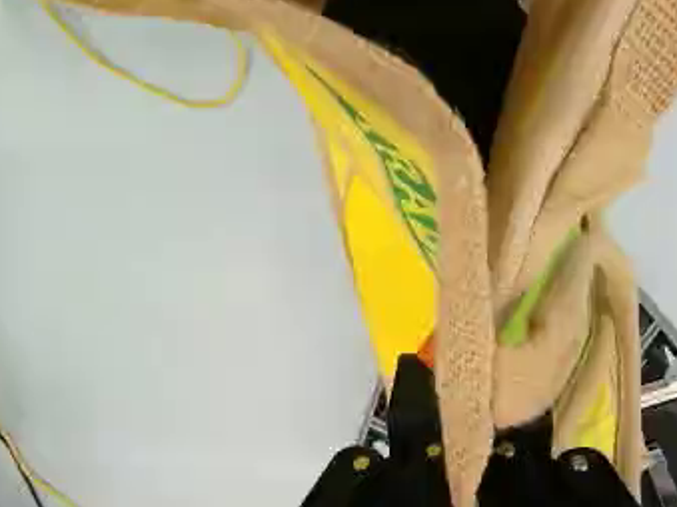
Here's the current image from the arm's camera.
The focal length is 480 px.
[INFO] point-to-point distance the spot at pixel (124, 248)–the floor located at (170, 258): 0.11m
[INFO] measured distance the spot at pixel (0, 190) to the spot at pixel (220, 444): 0.82m
[INFO] the floor located at (170, 258) camera range: 1.29m
[INFO] range to the spot at pixel (146, 438): 1.49m
[INFO] depth to the spot at pixel (288, 146): 1.13m
[INFO] the spot at pixel (274, 86) to the spot at pixel (194, 326) straight line: 0.63m
[INFO] est. distance the spot at pixel (146, 438) to the spot at pixel (288, 146): 0.93m
[INFO] the spot at pixel (124, 248) distance from lens: 1.31m
